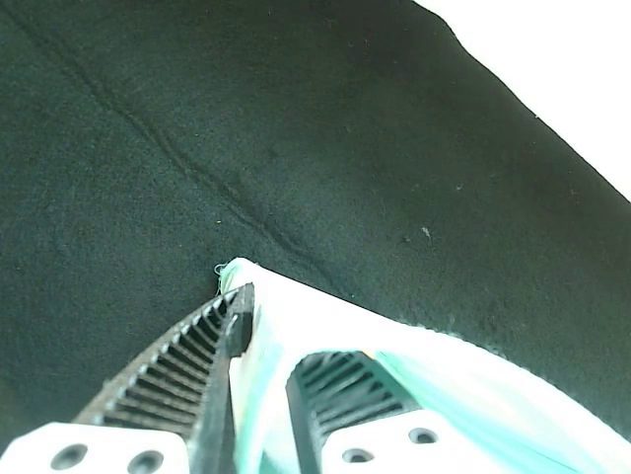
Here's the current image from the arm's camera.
Q: Camera-to-point at (168, 457) range?
A) 2.5 cm
B) 1.5 cm
C) 4.1 cm
D) 6.7 cm
A: D) 6.7 cm
Q: distance from camera to the point at (152, 449)?
A) 6.7 cm
B) 11.5 cm
C) 19.8 cm
D) 3.9 cm
A: A) 6.7 cm
Q: Could you estimate how far the point at (321, 367) is from the camera?
A) 9.9 cm
B) 14.0 cm
A: A) 9.9 cm
Q: What distance is the point at (420, 450) from the camera at?
A) 14.1 cm
B) 7.1 cm
A: B) 7.1 cm
